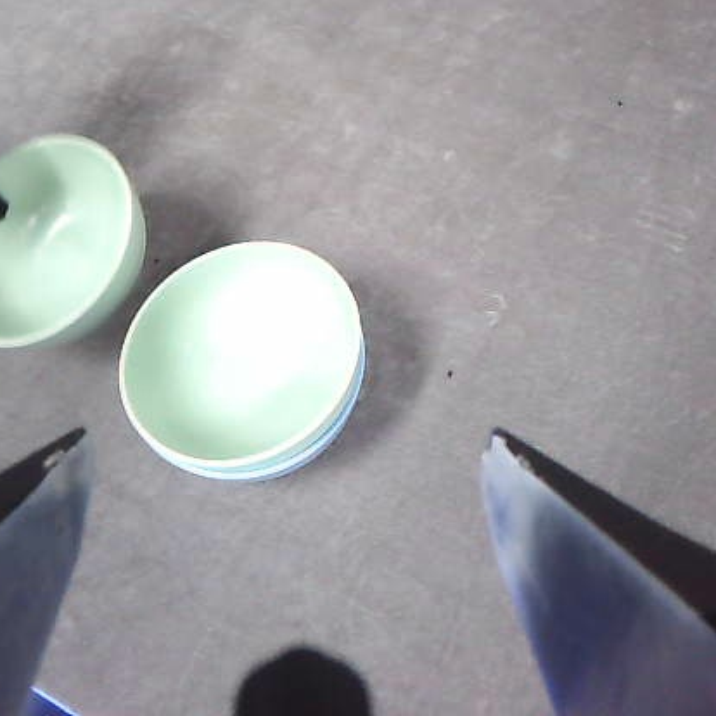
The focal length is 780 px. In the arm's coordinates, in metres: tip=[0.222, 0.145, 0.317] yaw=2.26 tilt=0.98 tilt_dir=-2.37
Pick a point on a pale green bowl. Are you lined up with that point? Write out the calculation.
Pale green bowl: pixel (40, 275)
Going straight down, the gripper lands at: (357, 692)
Error right in the picture ≈ -0.203 m
Error up in the picture ≈ 0.257 m
Picture right, in the arm's axes = (cos(yaw), sin(yaw)) = (cos(2.26), sin(2.26)) = (-0.636, 0.772)
Picture up, in the arm's axes = (-sin(yaw), cos(yaw)) = (-0.772, -0.636)
Move = error right × picture right + error up × picture up = -0.203 × (-0.636, 0.772) + 0.257 × (-0.772, -0.636) = (-0.069, -0.320) m
Target = tip + move = (0.222, 0.145) + (-0.069, -0.320) = (0.153, -0.175) m
Length of the move = √((-0.069)² + (-0.320)²) = 0.327 m
Lined up (within 0.02 m)? 0.327 ≥ 0.02, so no
